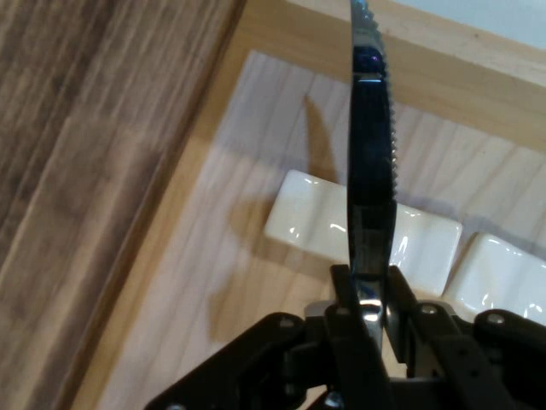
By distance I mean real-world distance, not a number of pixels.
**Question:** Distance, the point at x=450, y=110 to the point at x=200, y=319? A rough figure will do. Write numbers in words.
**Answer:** Nineteen centimetres

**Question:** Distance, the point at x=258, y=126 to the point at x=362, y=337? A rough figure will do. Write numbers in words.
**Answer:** Twenty-three centimetres

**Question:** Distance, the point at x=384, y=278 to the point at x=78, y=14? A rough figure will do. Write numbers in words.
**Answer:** Eighteen centimetres

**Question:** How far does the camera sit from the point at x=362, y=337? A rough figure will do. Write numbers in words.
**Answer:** Twelve centimetres

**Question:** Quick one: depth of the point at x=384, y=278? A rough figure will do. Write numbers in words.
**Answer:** Seventeen centimetres

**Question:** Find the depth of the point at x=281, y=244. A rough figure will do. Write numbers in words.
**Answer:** Thirty-two centimetres

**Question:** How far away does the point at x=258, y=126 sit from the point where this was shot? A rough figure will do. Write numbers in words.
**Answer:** Thirty-three centimetres

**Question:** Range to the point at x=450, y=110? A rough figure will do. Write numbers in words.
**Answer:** Twenty-nine centimetres

